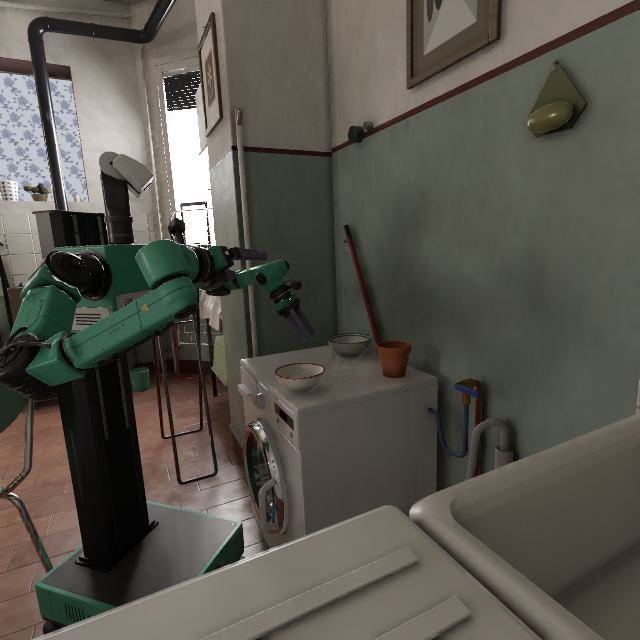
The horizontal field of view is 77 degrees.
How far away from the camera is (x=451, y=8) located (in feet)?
3.618

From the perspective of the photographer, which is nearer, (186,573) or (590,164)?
(590,164)

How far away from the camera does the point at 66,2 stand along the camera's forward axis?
306.8 centimetres

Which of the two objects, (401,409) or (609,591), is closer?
(609,591)

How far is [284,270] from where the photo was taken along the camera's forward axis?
129.1 cm

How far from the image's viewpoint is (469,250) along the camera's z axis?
1.155 m

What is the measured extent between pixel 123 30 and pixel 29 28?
2.030 ft

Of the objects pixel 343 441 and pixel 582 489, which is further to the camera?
pixel 343 441

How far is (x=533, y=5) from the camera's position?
90.8 cm

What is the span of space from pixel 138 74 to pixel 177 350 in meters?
2.327

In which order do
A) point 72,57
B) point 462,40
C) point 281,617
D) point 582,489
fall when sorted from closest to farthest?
point 281,617, point 582,489, point 462,40, point 72,57

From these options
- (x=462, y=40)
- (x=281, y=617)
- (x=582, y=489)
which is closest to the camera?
(x=281, y=617)

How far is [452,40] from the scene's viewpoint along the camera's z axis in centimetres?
111.3

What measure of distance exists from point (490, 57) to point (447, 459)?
117.6 cm

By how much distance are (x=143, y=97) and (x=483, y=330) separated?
3497 millimetres

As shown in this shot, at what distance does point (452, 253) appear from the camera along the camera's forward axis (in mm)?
1215

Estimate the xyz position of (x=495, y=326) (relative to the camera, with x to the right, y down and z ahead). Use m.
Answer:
(0.481, 0.018, 1.104)

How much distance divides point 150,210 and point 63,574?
3.025 meters

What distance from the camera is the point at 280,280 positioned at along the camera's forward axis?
4.141 ft

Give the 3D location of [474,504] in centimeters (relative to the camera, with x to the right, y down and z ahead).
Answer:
(14.3, 17.1, 37.3)

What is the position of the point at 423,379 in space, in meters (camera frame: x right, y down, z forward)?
(0.321, 0.184, 1.249)

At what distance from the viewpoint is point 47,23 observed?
113.68 inches

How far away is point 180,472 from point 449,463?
1400mm
